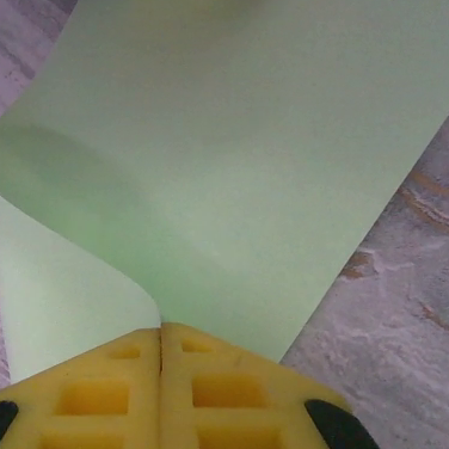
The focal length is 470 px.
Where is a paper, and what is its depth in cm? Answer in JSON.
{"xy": [250, 125], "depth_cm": 11.0}
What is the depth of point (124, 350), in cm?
8.1
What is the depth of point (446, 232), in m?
0.09
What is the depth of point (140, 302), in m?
0.12
